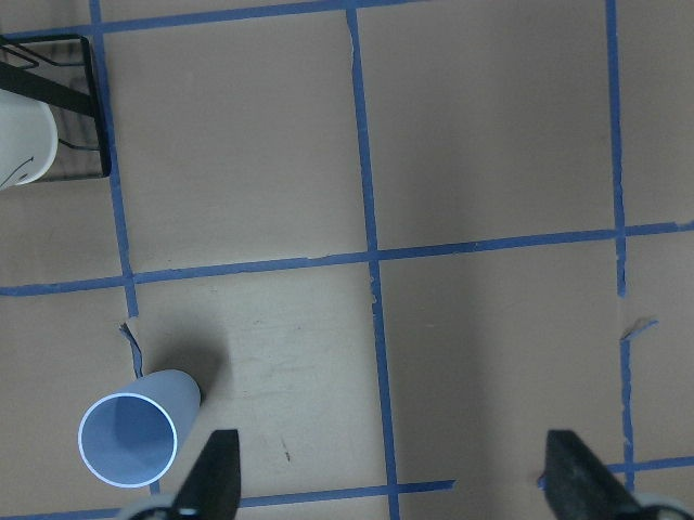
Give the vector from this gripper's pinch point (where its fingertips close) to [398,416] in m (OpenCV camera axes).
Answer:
(0.036, 0.097, 0.341)

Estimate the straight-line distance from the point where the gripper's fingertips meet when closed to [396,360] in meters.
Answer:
0.339

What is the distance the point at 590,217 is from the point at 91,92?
1.585ft

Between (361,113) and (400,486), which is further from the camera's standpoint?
(400,486)

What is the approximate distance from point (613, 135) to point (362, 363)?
32.4cm

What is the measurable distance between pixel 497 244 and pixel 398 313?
0.116 metres

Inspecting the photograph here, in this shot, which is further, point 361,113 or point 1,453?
point 1,453

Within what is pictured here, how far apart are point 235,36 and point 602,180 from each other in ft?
1.219

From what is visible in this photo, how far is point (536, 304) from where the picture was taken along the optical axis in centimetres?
49.0

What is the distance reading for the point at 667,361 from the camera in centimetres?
49.5

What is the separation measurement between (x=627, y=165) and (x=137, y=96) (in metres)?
0.469

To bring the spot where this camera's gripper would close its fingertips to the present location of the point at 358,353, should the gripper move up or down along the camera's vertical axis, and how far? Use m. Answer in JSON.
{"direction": "down", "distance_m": 0.033}

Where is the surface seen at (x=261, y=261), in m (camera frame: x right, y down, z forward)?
(-0.085, 0.000, 0.487)

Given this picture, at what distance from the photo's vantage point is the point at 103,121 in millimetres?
475

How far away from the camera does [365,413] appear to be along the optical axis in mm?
501

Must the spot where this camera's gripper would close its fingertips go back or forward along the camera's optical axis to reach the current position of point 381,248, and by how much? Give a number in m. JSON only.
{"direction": "forward", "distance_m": 0.326}

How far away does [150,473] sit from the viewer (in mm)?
412

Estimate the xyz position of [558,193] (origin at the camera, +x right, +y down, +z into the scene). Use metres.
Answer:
(0.200, -0.066, 0.481)

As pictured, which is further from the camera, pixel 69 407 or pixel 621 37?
pixel 69 407

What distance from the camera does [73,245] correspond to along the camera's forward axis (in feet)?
1.594

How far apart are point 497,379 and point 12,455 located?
49.3 cm

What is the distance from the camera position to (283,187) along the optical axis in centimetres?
48.1

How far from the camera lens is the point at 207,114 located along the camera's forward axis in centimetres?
47.5

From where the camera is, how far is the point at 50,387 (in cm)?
49.9

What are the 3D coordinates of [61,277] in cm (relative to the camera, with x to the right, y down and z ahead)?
(-28.1, 1.6, 48.9)
